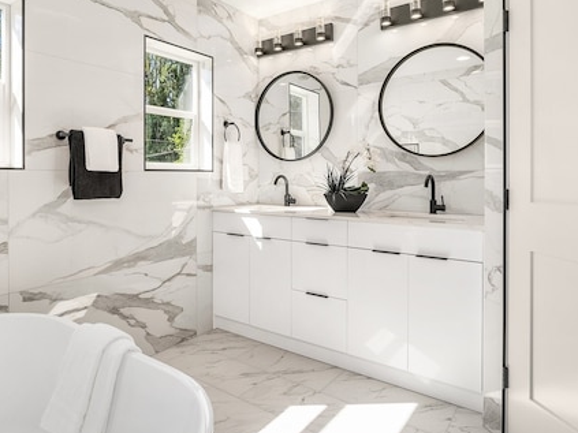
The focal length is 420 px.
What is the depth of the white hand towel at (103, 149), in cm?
238.7
